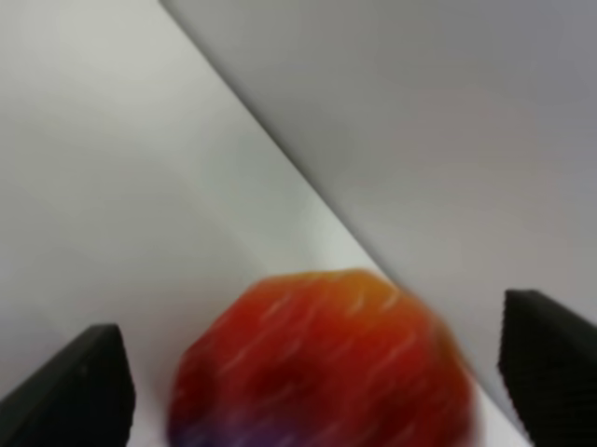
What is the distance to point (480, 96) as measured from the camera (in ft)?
0.675

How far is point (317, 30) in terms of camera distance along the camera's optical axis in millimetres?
214

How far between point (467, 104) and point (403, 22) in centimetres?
3.8

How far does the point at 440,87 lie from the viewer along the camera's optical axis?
0.683 feet

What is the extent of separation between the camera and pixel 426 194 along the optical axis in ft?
0.768

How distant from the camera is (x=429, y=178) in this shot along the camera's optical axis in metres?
0.229

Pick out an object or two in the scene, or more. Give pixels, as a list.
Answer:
- ball (321,364)

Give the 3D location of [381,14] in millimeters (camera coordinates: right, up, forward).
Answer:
(29, 75, 204)

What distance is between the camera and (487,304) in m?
0.255

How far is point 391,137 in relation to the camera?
0.226m

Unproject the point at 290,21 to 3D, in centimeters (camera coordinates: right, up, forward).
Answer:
(-0.4, 7.7, 21.7)

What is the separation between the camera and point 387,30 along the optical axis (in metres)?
0.205
